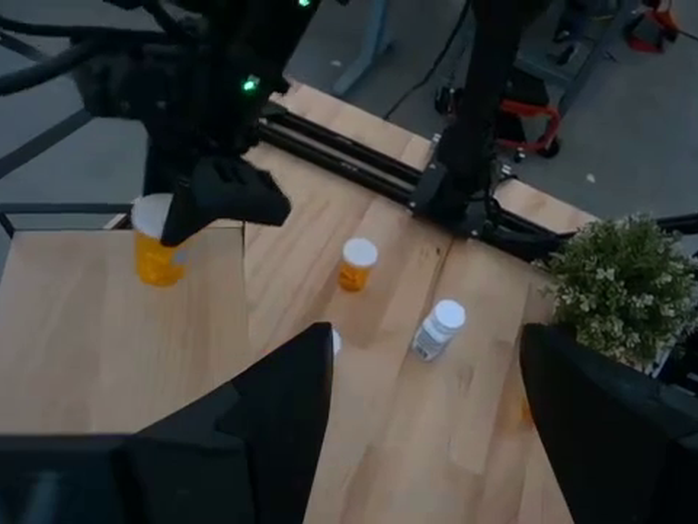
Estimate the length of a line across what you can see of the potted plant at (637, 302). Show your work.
True size: about 16.5 cm
Opposite edges: (574, 236), (675, 341)
Size in pixels = sqrt((675 - 574)^2 + (341 - 236)^2) = 146 px
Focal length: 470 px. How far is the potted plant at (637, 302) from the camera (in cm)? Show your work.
Depth = focal length * true size / size in pixels = 470 * 16.5 / 146 = 53.1 cm
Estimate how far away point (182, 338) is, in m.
0.40
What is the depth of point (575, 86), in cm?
210.9
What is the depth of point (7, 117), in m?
1.75
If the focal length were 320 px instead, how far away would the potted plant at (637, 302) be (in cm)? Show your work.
Depth = focal length * true size / size in pixels = 320 * 16.5 / 146 = 36.2 cm
